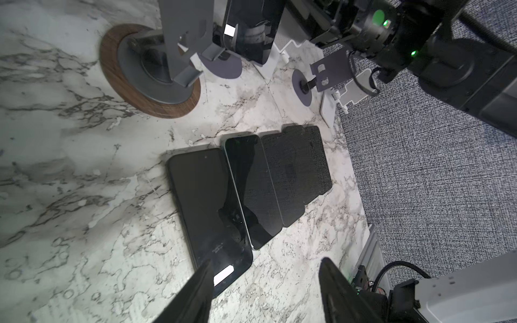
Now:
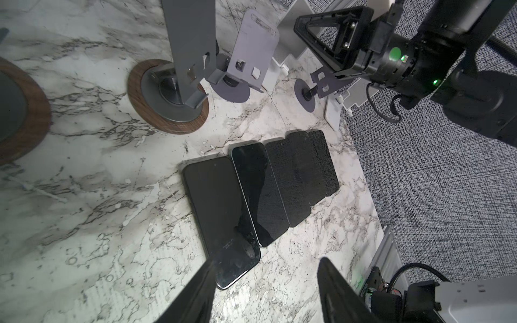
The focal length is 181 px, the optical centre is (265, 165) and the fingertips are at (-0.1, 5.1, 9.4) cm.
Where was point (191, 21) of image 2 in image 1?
out of view
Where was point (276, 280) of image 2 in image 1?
[268, 284]
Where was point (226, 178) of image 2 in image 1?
[216, 172]
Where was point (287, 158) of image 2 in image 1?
[283, 153]
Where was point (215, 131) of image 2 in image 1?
[207, 118]
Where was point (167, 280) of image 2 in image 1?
[144, 292]
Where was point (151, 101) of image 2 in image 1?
[131, 75]
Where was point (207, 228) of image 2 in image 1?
[194, 230]
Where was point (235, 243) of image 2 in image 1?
[225, 246]
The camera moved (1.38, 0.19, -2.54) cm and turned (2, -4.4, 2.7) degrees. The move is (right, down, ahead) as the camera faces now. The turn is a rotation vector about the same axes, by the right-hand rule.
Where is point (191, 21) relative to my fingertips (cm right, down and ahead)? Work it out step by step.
In image 1: out of view, so can't triangulate
Estimated depth ≈ 14.5 cm
Right of the camera ≈ -6.0 cm
Down from the camera ≈ -10.9 cm
From the fingertips = (right, down, depth) - fingertips = (-6.0, -10.9, 14.5) - (-0.1, 5.1, 9.4) = (-5.9, -16.0, 5.1) cm
Would the fingertips close on that exact spot? no
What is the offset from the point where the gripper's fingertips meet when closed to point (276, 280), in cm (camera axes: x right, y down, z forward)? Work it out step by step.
In image 1: (268, 284)
Lens distortion: small
Corrected for the turn = (268, 284) rotated by (-2, 4.4, -2.7) degrees = (288, 293)
Shift in y = 293 - 280 = 13 px
Pixels from centre = 293 - 165 = 128 px
Depth = (focal length * move down - pixels from centre * move ahead) / shift = (181 * 0.19 - 128 * (-2.54)) / 13 = (34.39 - (-325.12)) / 13 = 359.51 / 13 = 27.7 cm
Right of the camera ≈ 1.6 cm
Down from the camera ≈ 16.6 cm
From the fingertips = (right, down, depth) - fingertips = (1.6, 16.6, 27.7) - (-0.1, 5.1, 9.4) = (1.7, 11.5, 18.3) cm
Would the fingertips close on that exact spot? no
